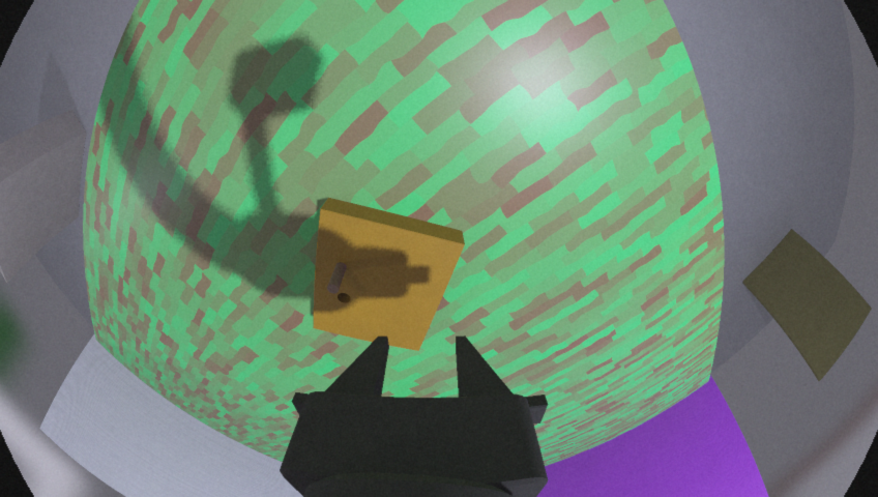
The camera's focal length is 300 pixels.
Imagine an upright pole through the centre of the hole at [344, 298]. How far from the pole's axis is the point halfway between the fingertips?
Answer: 6 centimetres
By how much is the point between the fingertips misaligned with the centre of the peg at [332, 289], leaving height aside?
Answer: 5 centimetres
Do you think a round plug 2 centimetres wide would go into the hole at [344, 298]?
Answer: no
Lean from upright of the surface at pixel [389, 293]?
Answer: 90 degrees
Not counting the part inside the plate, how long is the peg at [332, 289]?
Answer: 2 centimetres
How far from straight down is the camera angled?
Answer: 33 degrees
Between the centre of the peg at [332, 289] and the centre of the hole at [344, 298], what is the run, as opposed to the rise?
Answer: 3 centimetres
